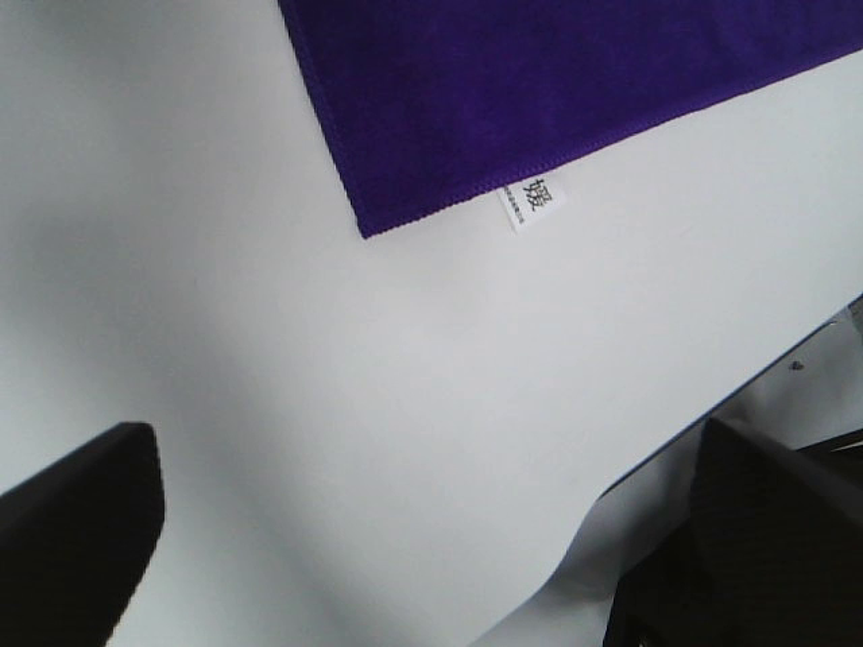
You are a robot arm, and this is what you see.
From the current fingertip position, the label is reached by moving 4 cm to the right, 1 cm up and 16 cm forward.
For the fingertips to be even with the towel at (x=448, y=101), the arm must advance 14 cm.
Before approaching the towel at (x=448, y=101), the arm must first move 1 cm to the right and 5 cm up.
